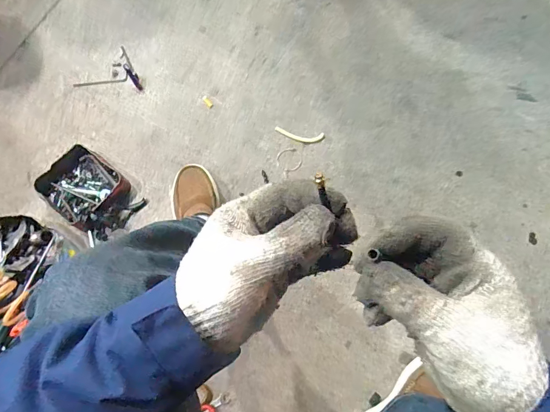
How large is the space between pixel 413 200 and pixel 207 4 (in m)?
0.746

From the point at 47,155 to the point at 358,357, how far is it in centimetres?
86.6

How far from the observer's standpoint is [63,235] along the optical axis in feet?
2.782

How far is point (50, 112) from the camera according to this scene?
94.3 cm

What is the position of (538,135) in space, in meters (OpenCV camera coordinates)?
(0.625, -0.167, 0.883)

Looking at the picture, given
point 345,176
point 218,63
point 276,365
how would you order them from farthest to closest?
point 218,63
point 345,176
point 276,365

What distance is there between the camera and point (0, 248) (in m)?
0.818

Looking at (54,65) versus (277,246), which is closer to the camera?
(277,246)

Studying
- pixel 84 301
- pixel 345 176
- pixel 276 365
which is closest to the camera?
pixel 84 301

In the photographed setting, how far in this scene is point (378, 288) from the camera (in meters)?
0.238

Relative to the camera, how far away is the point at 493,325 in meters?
0.224

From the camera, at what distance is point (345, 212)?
257 millimetres

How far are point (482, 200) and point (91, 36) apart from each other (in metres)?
1.065

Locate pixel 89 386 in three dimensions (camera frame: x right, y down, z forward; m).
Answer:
(-0.121, 0.118, 0.247)

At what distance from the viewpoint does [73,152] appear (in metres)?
0.883

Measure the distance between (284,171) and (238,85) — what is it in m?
0.263

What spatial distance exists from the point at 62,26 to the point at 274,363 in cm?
100.3

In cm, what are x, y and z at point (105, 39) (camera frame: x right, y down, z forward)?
(-44.4, -43.9, 99.0)

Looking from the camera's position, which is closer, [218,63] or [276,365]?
[276,365]

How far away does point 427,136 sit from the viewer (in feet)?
2.985

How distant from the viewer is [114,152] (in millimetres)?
914

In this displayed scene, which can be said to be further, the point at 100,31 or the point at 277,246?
the point at 100,31

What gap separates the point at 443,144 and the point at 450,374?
0.784 meters
